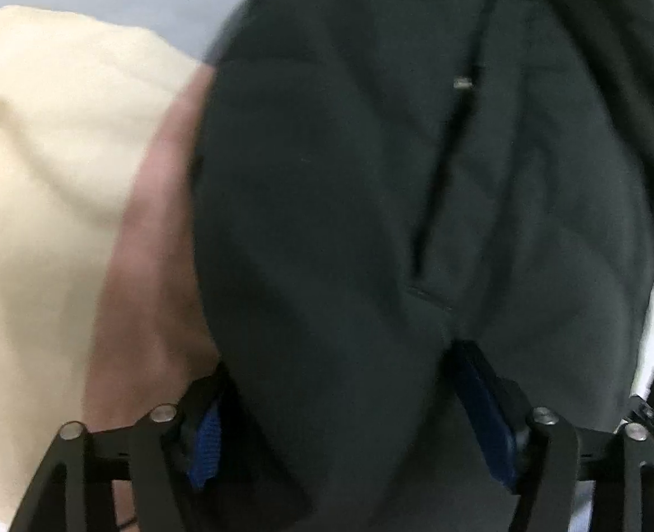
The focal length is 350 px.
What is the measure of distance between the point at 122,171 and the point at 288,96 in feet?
0.184

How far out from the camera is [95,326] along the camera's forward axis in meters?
0.090

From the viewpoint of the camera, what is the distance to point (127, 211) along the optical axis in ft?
0.304

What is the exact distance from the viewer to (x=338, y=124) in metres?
0.096

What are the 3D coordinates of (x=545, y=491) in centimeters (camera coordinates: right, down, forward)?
(4.1, 4.4, 4.5)

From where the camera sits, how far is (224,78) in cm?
9.5

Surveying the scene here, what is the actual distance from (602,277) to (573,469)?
0.139 m

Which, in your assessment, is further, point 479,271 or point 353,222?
point 479,271

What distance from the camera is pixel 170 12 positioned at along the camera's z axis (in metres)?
0.086

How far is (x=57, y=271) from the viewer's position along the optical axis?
0.083 m

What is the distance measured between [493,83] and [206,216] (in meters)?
0.123

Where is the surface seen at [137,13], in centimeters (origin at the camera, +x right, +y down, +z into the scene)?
(-6.6, -8.4, 8.0)

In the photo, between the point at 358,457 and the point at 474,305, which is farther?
the point at 474,305

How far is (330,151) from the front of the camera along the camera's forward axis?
95 mm

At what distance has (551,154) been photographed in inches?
4.96

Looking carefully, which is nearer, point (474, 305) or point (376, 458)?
point (376, 458)

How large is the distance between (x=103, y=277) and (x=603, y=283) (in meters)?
0.222

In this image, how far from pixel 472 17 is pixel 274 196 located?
13.0cm

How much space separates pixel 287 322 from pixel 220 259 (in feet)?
0.081

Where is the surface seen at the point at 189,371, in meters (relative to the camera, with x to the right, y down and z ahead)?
(-0.046, 0.035, 0.104)

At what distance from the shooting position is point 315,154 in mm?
94
